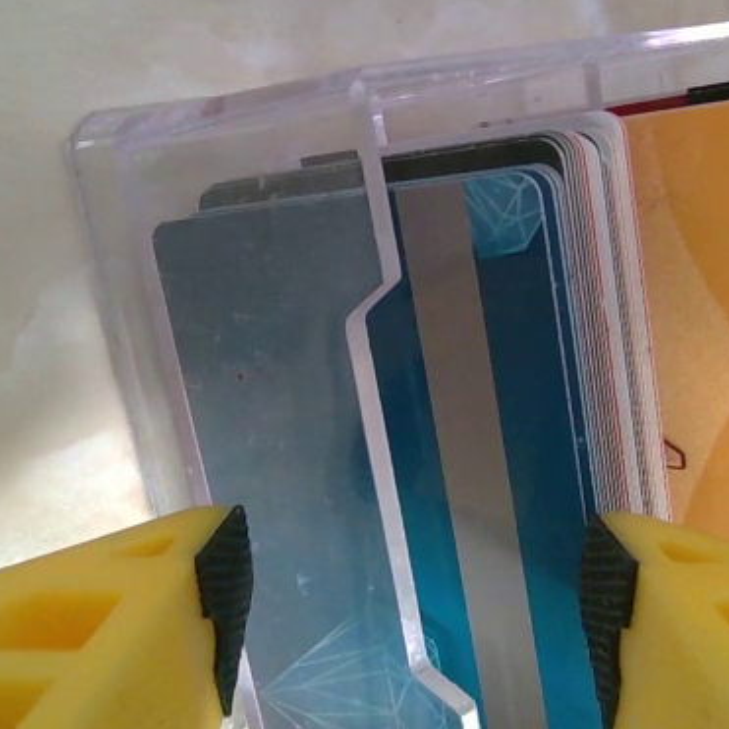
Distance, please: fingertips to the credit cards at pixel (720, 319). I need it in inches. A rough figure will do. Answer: 2 inches
